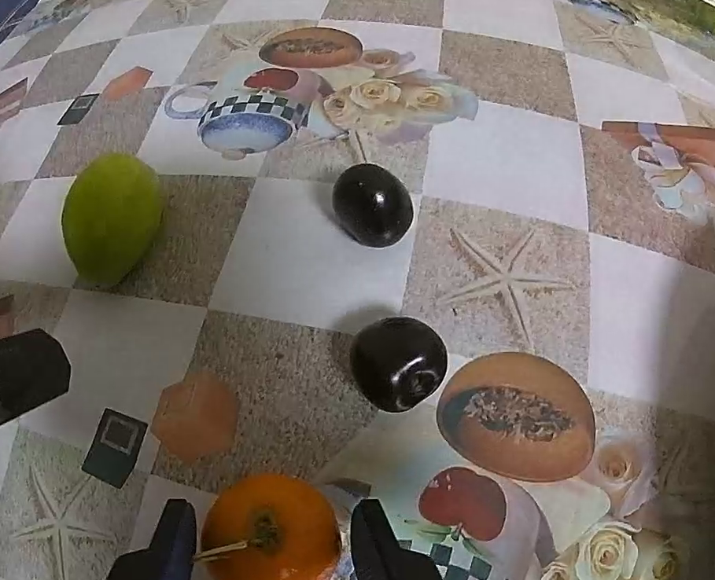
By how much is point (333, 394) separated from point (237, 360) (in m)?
0.035

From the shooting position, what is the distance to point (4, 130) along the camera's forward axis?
0.244 m

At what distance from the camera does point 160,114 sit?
221 millimetres

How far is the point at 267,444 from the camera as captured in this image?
0.467ft

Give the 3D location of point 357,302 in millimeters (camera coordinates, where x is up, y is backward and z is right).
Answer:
(-4, -164, 0)

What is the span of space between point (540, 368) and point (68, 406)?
0.168 meters

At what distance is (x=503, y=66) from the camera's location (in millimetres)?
219

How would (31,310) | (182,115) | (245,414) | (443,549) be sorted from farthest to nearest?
(182,115) > (31,310) > (245,414) > (443,549)

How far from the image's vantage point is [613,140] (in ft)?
0.637

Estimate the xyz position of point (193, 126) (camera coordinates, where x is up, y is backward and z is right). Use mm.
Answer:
(81, -213, -74)

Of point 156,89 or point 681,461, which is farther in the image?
point 156,89

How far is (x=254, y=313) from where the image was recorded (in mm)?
165

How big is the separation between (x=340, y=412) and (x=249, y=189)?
3.89 inches

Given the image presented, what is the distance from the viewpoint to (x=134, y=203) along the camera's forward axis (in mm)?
161

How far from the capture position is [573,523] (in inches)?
4.93

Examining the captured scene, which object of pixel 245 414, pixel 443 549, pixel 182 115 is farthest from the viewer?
pixel 182 115

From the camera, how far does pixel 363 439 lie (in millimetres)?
142

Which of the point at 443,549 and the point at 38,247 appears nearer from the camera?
the point at 443,549

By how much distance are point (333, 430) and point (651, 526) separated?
112mm

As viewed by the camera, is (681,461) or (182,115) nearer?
(681,461)

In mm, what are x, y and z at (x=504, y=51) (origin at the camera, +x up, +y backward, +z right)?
(128, -225, 81)

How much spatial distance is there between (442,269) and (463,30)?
15.6cm
